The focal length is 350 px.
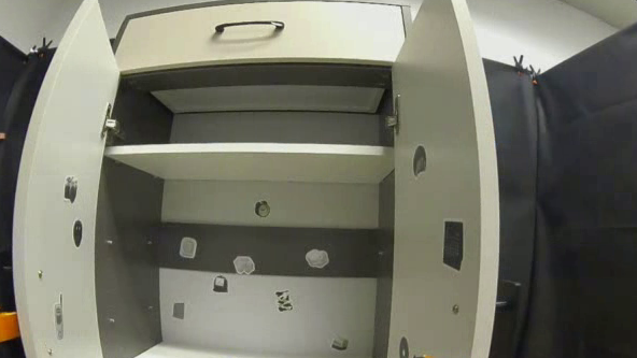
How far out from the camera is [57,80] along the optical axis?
32.0 cm

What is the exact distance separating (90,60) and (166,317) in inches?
27.44

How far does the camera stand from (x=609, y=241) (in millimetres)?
759

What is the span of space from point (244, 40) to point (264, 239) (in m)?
0.508

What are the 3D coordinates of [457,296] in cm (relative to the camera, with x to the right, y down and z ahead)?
(10.9, 10.2, 23.8)

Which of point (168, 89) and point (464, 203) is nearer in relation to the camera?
point (464, 203)

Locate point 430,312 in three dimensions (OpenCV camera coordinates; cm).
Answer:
(10.8, 14.4, 29.5)

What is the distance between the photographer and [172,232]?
801mm

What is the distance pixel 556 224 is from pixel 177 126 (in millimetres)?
1259

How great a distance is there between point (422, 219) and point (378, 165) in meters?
0.265

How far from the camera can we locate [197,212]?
815 millimetres

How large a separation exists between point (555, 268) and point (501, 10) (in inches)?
57.45

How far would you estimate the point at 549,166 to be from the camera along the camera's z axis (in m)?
1.093

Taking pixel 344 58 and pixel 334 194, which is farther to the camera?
pixel 334 194

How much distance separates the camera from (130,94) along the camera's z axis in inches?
23.67

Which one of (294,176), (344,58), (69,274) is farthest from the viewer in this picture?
(294,176)

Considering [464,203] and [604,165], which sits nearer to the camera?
[464,203]

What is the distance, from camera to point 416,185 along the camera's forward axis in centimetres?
38.6

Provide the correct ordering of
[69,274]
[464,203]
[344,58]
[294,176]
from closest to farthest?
[464,203] → [69,274] → [344,58] → [294,176]

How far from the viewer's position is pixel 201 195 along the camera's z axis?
824 mm

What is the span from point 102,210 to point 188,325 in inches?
16.45

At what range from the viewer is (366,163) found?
1.971ft

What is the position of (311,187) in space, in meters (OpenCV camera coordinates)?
(-0.017, 0.023, 0.828)
